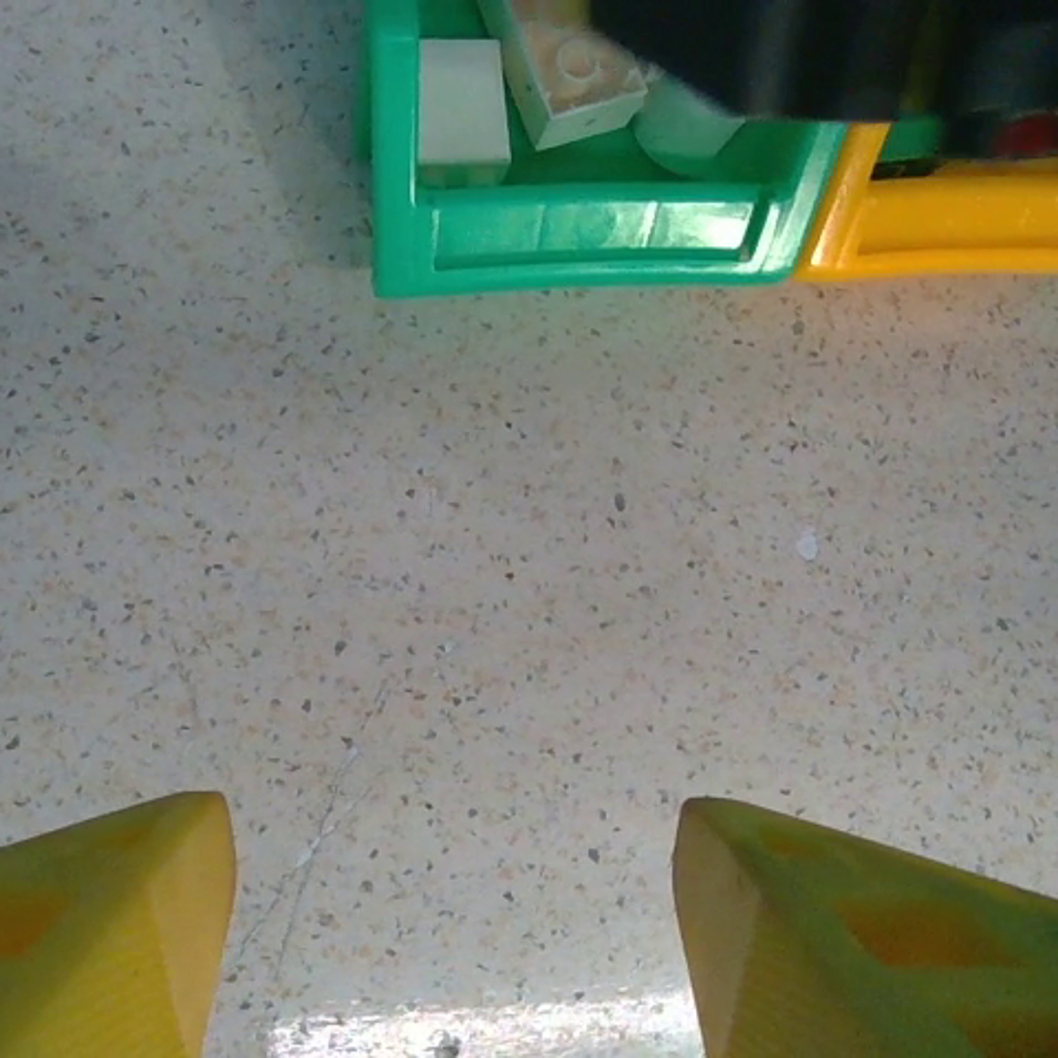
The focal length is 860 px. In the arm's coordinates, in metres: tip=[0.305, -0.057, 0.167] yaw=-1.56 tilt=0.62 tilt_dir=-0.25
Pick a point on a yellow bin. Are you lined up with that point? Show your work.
Yellow bin: at (1045, 214)
Where the gripper would land if lowered vertically: (356, 714)
Error right in the image ≈ 0.191 m
Error up in the image ≈ 0.143 m
Image right, in the arm's axes = (cos(yaw), sin(yaw)) = (cos(-1.56), sin(-1.56)) = (0.011, -1.000)
Image up, in the arm's axes = (-sin(yaw), cos(yaw)) = (1.000, 0.011)
Move = error right × image right + error up × image up = 0.191 × (0.011, -1.000) + 0.143 × (1.000, 0.011) = (0.145, -0.189) m
New position = tip + move = (0.305, -0.057) + (0.145, -0.189) = (0.450, -0.246) m
Length of the move = √(0.145² + (-0.189)²) = 0.238 m
Lined up (within 0.02 m)? 0.238 ≥ 0.02, so no
